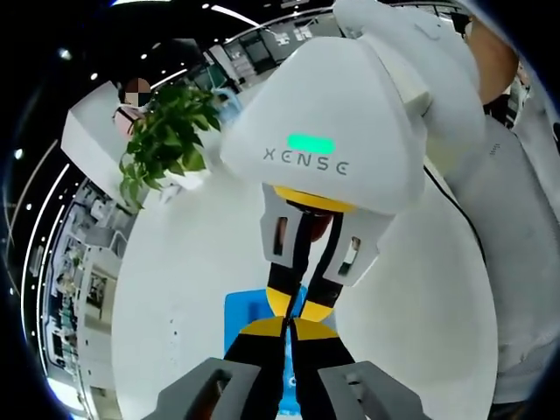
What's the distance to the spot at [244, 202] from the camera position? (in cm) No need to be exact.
Its depth is about 42 centimetres.
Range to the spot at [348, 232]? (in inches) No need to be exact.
It's 5 inches away.
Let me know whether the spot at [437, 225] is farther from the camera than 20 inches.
No
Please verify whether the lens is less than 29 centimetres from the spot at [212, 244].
No
